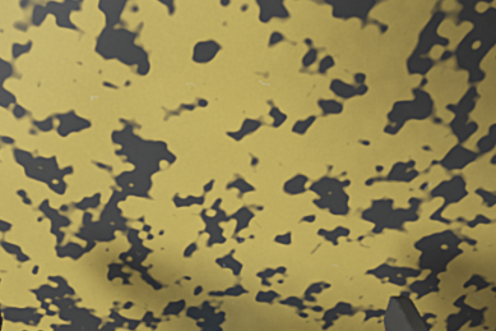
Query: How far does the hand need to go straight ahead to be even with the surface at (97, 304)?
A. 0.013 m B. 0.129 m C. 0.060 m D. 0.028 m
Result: D
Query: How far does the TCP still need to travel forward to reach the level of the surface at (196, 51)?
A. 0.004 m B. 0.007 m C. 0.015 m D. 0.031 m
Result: D
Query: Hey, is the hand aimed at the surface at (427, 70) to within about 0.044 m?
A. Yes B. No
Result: B
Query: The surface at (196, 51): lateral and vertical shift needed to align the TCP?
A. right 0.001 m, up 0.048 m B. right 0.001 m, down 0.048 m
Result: A
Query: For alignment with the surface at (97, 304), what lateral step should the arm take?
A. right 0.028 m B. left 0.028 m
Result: B
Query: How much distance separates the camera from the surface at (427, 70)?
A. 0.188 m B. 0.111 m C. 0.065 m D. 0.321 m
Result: B
